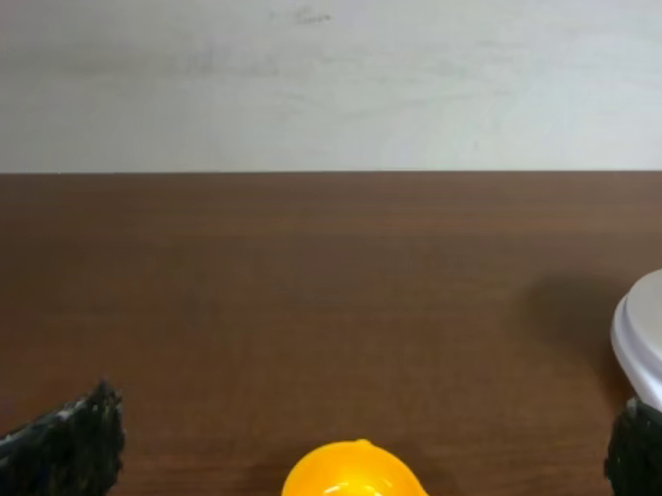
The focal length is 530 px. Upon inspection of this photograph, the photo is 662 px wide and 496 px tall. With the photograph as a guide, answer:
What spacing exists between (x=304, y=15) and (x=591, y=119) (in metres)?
0.336

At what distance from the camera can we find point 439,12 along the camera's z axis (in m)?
0.528

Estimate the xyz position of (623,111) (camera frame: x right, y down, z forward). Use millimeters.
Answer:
(331, -154, 566)

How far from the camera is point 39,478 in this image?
77mm

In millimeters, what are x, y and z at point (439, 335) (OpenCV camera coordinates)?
(77, 62, 369)

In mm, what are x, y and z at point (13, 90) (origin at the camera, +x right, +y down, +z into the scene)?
(-344, -172, 599)

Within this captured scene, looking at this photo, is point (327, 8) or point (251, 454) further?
point (327, 8)

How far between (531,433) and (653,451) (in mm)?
231

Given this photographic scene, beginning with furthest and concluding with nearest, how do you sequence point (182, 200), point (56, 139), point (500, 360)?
point (56, 139)
point (182, 200)
point (500, 360)

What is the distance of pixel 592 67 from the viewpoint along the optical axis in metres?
0.544

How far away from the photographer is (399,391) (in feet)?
1.073

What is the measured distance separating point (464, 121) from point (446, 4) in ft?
0.412

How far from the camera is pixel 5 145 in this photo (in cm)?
63.4

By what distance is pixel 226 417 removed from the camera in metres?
0.316

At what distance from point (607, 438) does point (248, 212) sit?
379 millimetres

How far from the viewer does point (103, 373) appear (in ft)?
1.164

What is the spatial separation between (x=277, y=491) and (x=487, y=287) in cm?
22.9

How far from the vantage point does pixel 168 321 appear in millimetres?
399

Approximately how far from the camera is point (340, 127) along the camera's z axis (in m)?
0.598

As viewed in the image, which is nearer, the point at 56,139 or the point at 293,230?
the point at 293,230

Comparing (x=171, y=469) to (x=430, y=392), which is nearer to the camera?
(x=171, y=469)

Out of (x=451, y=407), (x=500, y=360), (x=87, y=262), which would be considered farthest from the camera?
(x=87, y=262)

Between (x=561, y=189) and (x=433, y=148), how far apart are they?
15.1cm
